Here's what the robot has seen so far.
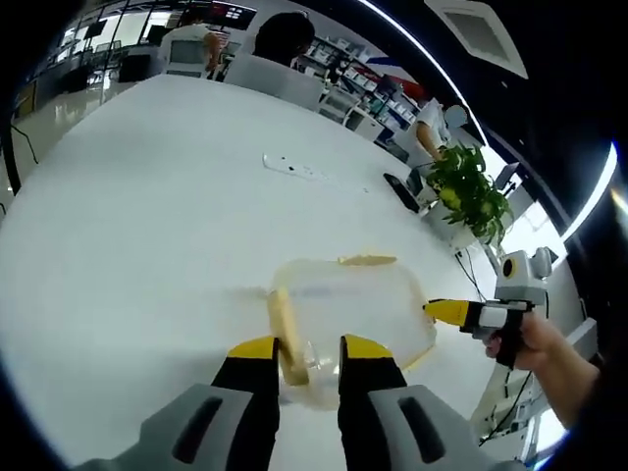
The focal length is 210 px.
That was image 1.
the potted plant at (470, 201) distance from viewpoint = 19.3 inches
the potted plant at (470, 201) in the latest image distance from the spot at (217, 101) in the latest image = 31.4 inches
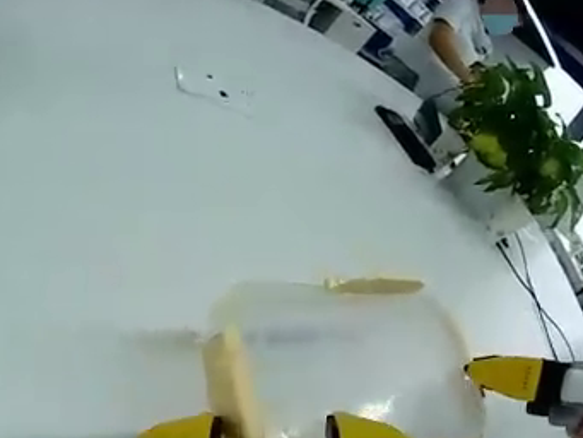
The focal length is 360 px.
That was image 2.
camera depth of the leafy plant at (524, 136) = 22.3 inches
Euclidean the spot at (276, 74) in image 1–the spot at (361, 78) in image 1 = 184.7 inches
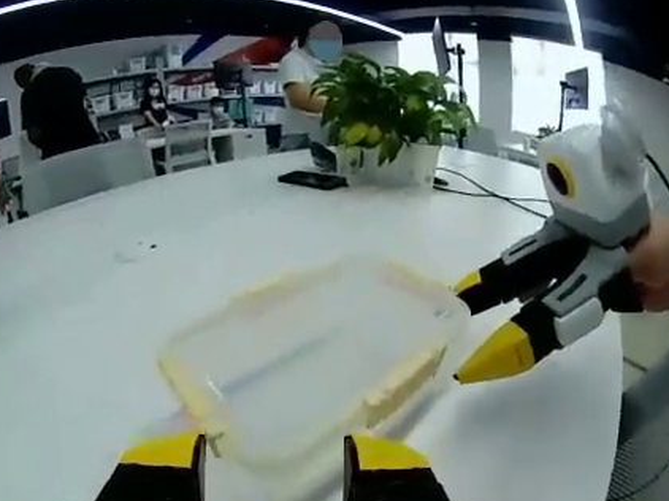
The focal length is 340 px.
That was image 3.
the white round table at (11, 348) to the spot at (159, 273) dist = 8.0 inches
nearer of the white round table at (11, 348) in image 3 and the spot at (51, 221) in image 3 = the white round table at (11, 348) in image 3
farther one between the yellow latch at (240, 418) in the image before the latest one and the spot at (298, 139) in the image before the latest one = the spot at (298, 139) in the image before the latest one
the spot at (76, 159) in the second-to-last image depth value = 8.3 inches
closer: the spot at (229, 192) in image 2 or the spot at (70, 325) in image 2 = the spot at (70, 325) in image 2
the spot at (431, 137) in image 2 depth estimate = 30.7 inches
